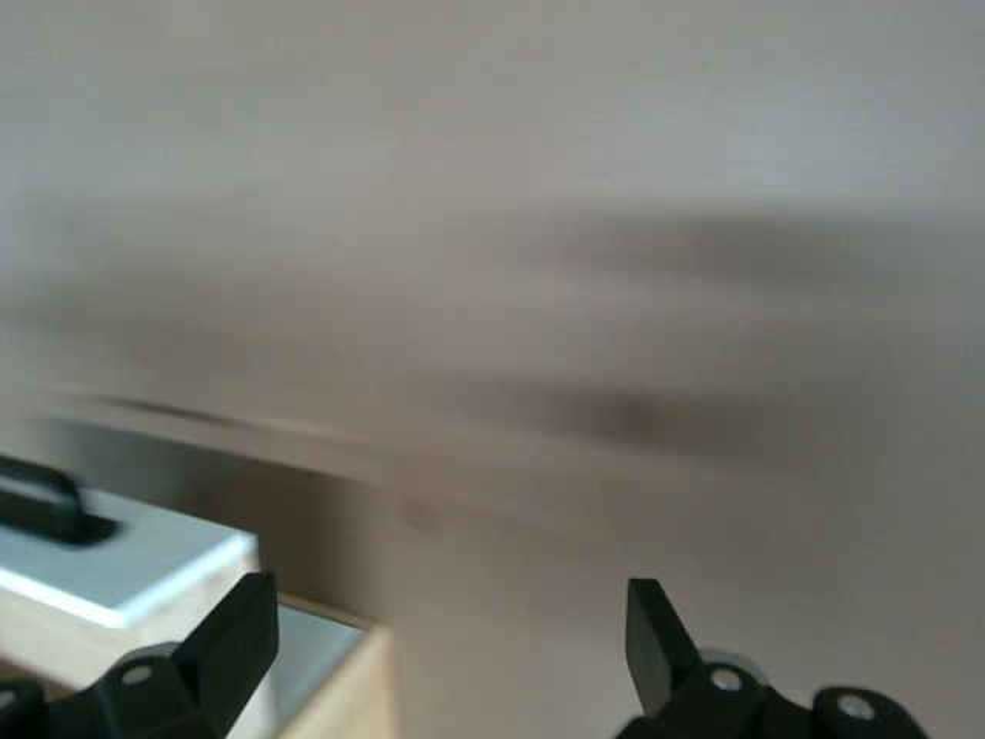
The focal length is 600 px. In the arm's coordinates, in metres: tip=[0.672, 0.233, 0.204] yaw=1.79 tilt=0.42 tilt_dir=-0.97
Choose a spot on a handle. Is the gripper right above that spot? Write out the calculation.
Handle: at (56, 516)
Spot straight below the gripper: (609, 387)
Gap right in the image ≈ -0.268 m
Gap up in the image ≈ -0.059 m
Image right, in the arm's axes = (cos(yaw), sin(yaw)) = (cos(1.79), sin(1.79)) = (-0.217, 0.976)
Image up, in the arm's axes = (-sin(yaw), cos(yaw)) = (-0.976, -0.217)
Move = gap right × image right + gap up × image up = -0.268 × (-0.217, 0.976) + (-0.059) × (-0.976, -0.217) = (0.116, -0.249) m
Goal = tip + move = (0.672, 0.233) + (0.116, -0.249) = (0.788, -0.016) m
Length of the move = √(0.116² + (-0.249)²) = 0.275 m
Lined up (within 0.02 m)? 0.275 ≥ 0.02, so no
